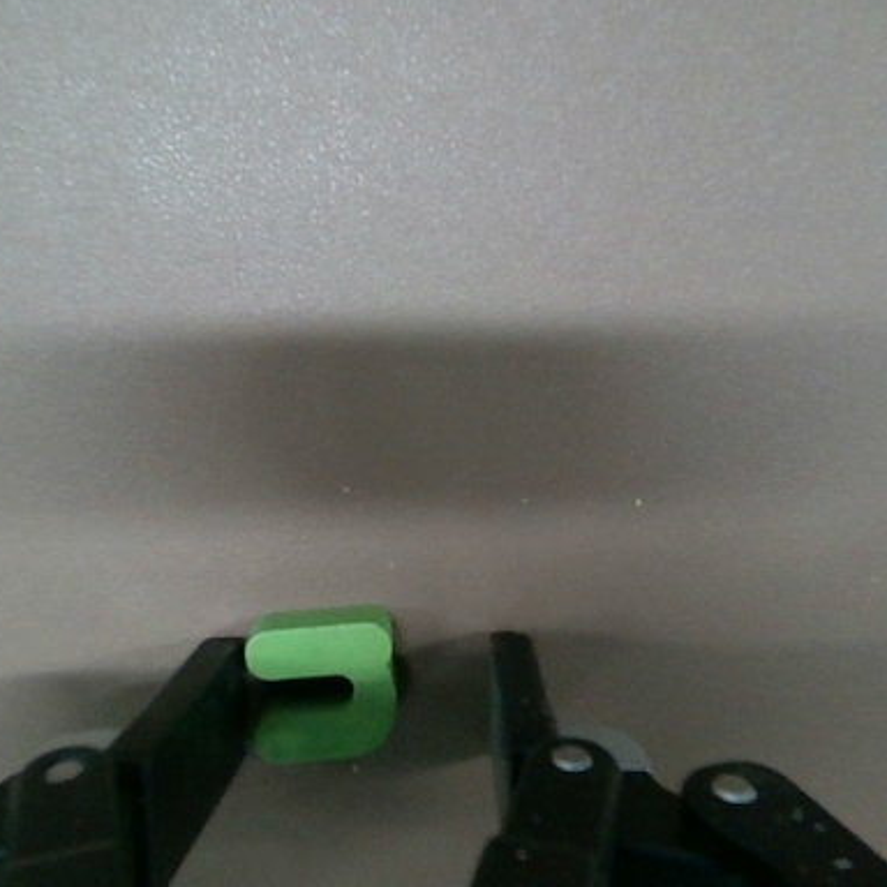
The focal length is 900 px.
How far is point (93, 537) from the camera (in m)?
0.150
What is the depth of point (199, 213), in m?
0.146
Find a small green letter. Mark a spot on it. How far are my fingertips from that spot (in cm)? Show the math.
Where the fingertips would meet: pixel (359, 681), depth ≈ 16.4 cm
Small green letter: pixel (345, 645), depth ≈ 14.8 cm
Forward = object depth − fingertip depth = 14.8 − 16.4 = -1.6 cm
Right of the fingertips ≈ -0.1 cm
Down from the fingertips ≈ -1.2 cm
Total distance = √(forward² + right² + down²) = √((-1.6)² + (-0.1)² + (-1.2)²) = 2.0 cm
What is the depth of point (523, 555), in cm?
15.3
